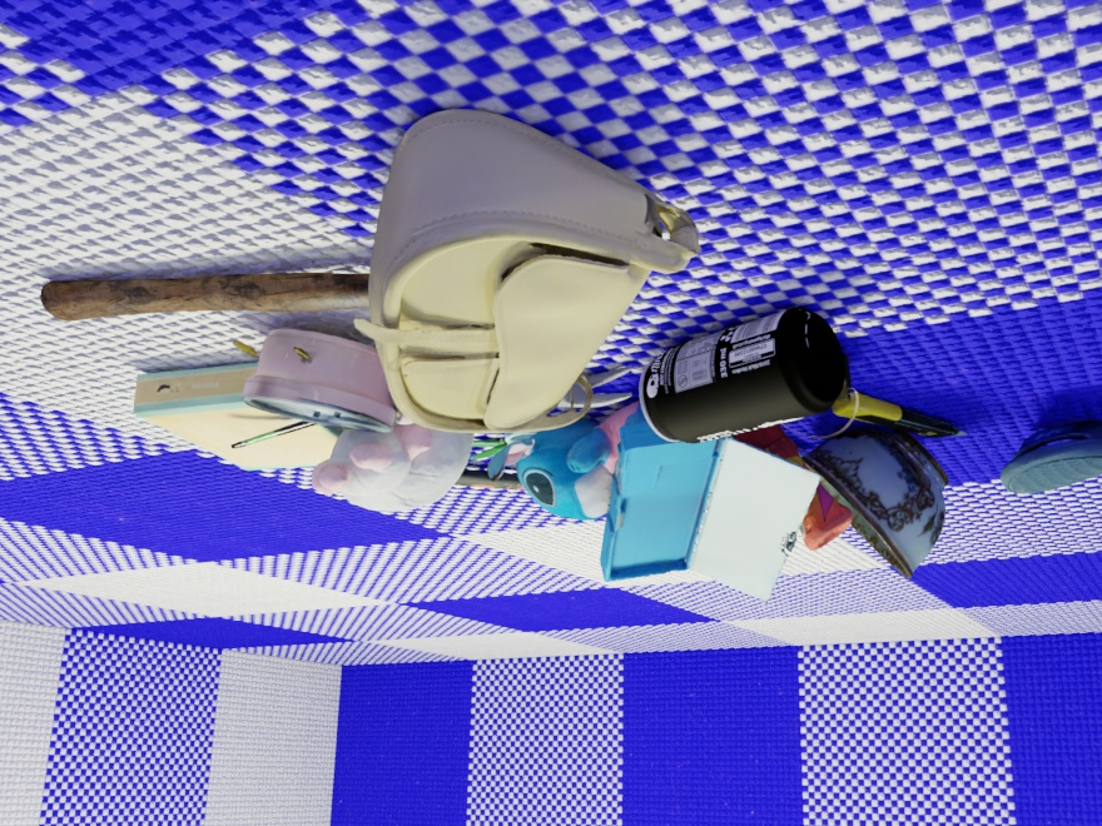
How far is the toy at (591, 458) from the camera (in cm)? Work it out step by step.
Edge pixels: (532, 499), (712, 444)
Actual size across the view ≈ 17.6 cm
Size in pixels = √((712 - 532)² + (499 - 444)²) = 188 px
Focal length ≈ 1150 px
Distance = focal length × actual size / size in pixels = 1150 × 17.6 / 188 = 107.7 cm
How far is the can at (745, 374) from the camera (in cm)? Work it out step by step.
Edge pixels: (641, 407), (843, 351)
Actual size across the view ≈ 16.1 cm
Size in pixels = √((843 - 641)² + (407 - 351)²) = 210 px
Distance = focal length × actual size / size in pixels = 1150 × 16.1 / 210 = 88.2 cm
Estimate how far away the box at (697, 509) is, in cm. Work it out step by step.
Edge pixels: (607, 516), (804, 516)
Actual size across the view ≈ 17.9 cm
Size in pixels = 804 - 607 = 197 px
Distance = focal length × actual size / size in pixels = 1150 × 17.9 / 197 = 104.5 cm
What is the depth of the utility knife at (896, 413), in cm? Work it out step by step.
Edge pixels: (839, 398), (959, 435)
Actual size across the view ≈ 11.7 cm
Size in pixels = √((959 - 839)² + (435 - 398)²) = 126 px
Distance = focal length × actual size / size in pixels = 1150 × 11.7 / 126 = 106.8 cm
